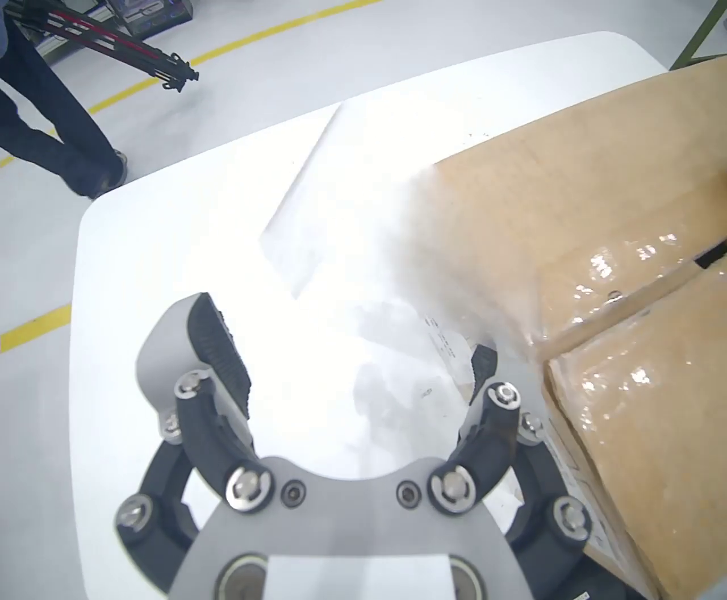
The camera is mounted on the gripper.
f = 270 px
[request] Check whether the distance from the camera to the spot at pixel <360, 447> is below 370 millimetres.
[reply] yes
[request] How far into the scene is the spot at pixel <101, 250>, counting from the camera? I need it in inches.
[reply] Maybe 15.3 inches.
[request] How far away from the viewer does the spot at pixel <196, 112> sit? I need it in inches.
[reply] Roughly 52.9 inches.
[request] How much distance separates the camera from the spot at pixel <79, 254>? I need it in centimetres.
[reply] 39.1 centimetres from the camera.
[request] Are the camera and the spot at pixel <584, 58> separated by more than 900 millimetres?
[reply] no
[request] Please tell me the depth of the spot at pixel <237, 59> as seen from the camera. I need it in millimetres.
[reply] 1443 millimetres, roughly.
